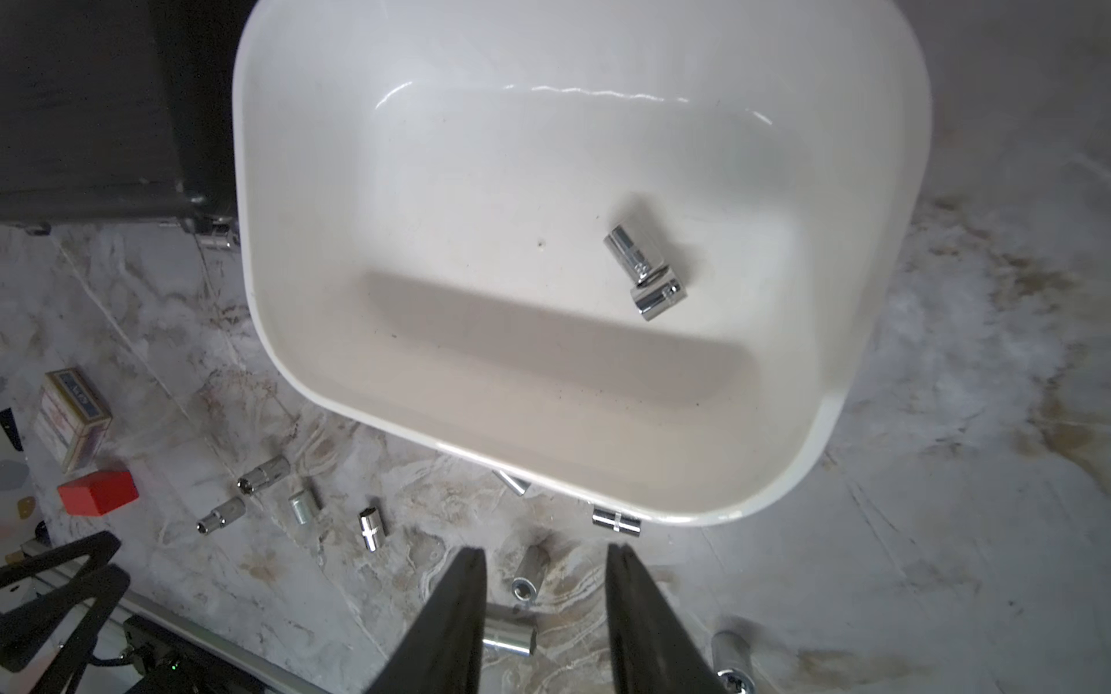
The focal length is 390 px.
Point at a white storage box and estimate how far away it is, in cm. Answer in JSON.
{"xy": [252, 180], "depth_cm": 17.2}
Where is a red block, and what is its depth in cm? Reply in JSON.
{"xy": [99, 492], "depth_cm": 36.1}
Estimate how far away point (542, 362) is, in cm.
21.2
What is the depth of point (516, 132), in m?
0.190
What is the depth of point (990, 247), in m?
0.149
